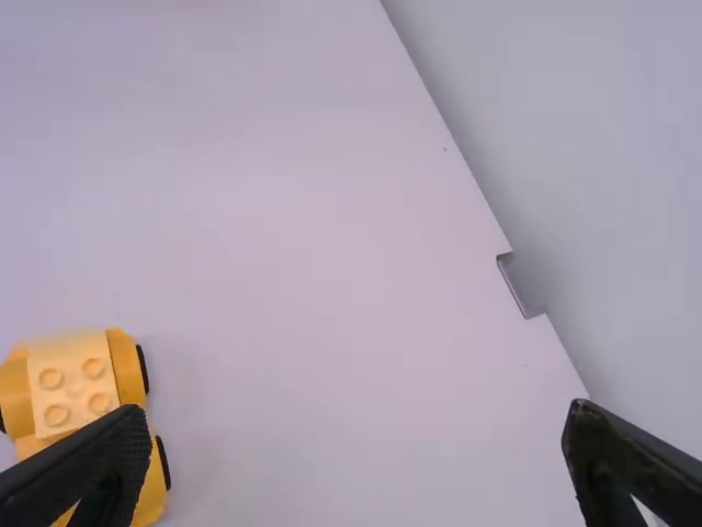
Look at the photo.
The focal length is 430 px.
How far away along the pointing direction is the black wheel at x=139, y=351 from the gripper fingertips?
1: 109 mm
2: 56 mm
1
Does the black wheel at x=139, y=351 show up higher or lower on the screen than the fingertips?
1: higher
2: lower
1
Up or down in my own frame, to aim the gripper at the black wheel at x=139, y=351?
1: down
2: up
1
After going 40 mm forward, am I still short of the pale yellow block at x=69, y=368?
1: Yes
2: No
1
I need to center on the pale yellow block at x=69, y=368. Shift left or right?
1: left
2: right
1
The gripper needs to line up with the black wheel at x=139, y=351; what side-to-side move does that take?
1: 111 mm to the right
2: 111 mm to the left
2
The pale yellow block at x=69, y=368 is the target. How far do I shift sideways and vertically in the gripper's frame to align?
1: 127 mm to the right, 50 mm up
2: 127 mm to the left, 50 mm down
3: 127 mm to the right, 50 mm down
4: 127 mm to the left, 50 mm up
2
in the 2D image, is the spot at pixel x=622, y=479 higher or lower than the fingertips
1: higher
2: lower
2
